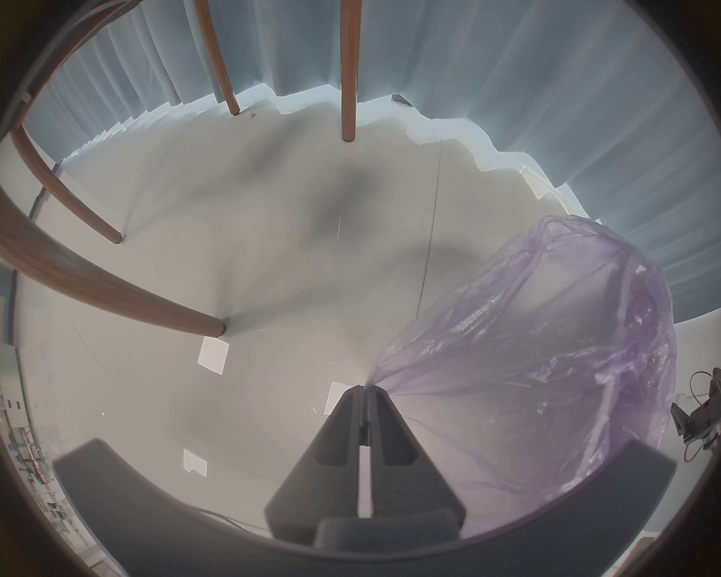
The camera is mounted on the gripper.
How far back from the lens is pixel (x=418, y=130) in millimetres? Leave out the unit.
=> 380
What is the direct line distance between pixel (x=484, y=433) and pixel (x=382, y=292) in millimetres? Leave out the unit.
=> 278
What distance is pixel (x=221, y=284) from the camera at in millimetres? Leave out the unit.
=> 254
